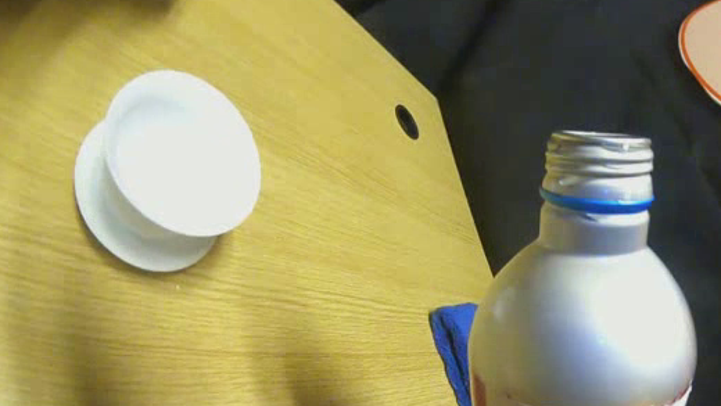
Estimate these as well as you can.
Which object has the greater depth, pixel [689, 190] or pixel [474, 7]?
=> pixel [474, 7]
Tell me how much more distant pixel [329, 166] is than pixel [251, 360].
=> 17.8 cm
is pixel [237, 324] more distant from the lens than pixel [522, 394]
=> yes
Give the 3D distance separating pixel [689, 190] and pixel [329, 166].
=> 39.0 cm
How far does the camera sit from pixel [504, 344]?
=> 8.7 cm
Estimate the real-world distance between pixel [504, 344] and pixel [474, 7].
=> 74.0 cm
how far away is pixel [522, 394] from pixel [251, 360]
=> 21.1 cm
